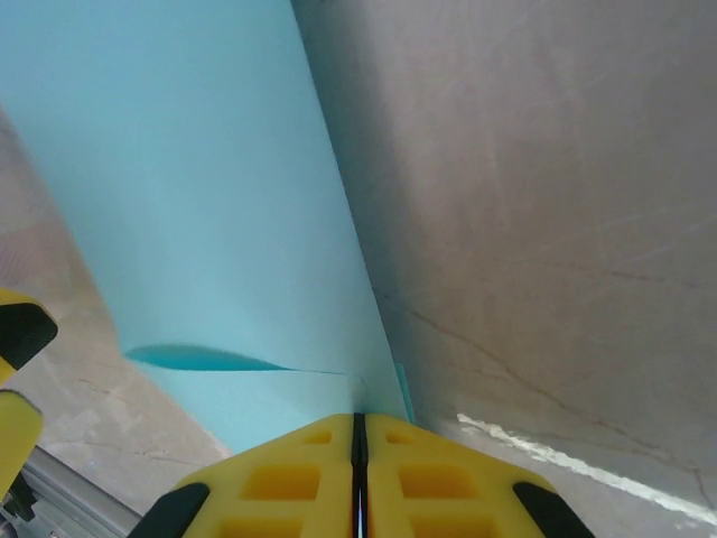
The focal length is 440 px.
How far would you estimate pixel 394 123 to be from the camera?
7.4 cm

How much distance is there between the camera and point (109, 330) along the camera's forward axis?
158 millimetres

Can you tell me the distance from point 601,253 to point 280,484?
6.2 centimetres

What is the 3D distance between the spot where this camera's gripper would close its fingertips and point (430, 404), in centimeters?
1.7

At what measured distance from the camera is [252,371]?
0.111 m

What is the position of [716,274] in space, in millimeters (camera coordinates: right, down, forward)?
(51, 0, 61)

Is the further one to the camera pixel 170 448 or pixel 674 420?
pixel 170 448

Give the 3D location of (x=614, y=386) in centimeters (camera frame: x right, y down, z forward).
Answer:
(4.5, 2.0, 7.5)

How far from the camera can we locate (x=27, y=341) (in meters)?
0.150

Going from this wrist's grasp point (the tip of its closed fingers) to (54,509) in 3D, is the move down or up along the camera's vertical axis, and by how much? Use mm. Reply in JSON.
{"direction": "down", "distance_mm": 138}

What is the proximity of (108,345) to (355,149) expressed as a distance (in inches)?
5.30

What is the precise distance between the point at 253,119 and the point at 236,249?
1.13 inches

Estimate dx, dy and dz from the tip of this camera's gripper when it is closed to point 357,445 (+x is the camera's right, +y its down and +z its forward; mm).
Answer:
(-1, -5, -17)

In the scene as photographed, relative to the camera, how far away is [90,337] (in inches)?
6.63

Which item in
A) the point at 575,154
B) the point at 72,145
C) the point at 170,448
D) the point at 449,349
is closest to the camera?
the point at 575,154

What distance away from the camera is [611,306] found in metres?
0.070

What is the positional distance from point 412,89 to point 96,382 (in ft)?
0.596

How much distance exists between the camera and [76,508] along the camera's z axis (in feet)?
0.965

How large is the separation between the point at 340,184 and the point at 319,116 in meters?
0.012

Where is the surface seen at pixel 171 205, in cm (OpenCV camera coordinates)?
(-4.2, -1.5, 10.2)

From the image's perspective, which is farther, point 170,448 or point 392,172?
point 170,448

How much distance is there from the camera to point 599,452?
0.269ft

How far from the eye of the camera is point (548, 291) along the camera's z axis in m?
0.074

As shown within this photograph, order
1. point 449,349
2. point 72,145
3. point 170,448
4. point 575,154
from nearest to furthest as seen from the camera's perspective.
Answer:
point 575,154
point 449,349
point 72,145
point 170,448

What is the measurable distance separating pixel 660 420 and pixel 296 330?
6.9 centimetres

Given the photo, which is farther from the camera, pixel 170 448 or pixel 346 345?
pixel 170 448

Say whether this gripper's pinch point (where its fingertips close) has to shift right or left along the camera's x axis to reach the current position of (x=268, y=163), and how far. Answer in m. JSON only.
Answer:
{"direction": "left", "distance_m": 0.017}
